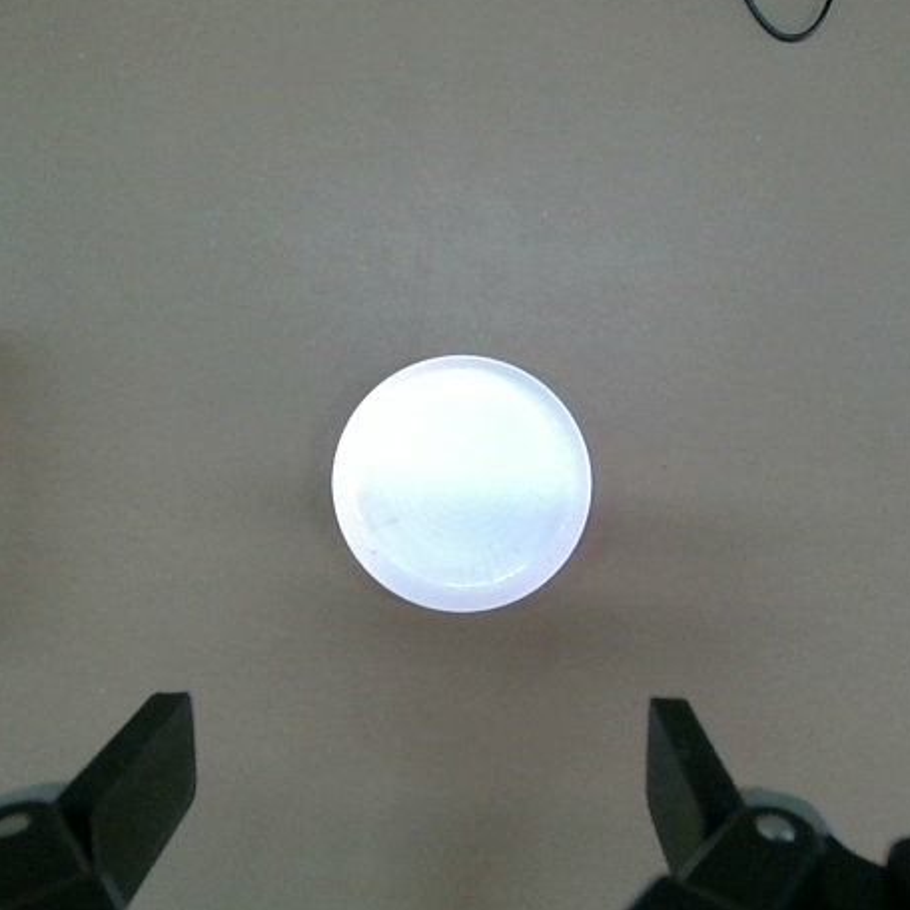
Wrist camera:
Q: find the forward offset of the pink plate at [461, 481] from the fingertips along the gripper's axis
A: The pink plate at [461, 481] is 40.5 centimetres ahead.
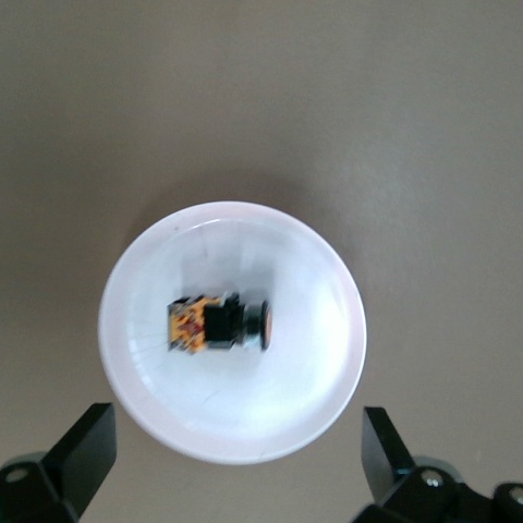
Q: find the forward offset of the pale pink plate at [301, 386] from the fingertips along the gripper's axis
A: The pale pink plate at [301, 386] is 13.7 centimetres ahead.
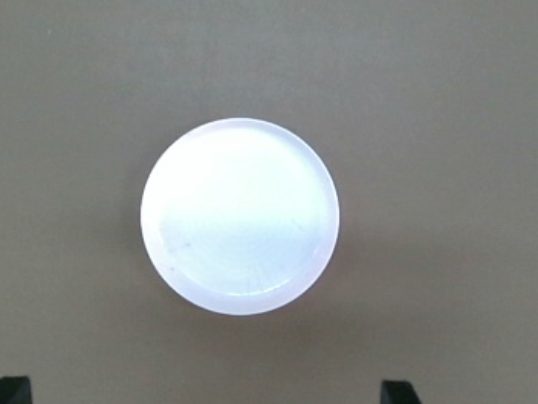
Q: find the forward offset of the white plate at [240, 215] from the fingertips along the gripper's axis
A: The white plate at [240, 215] is 40.5 centimetres ahead.
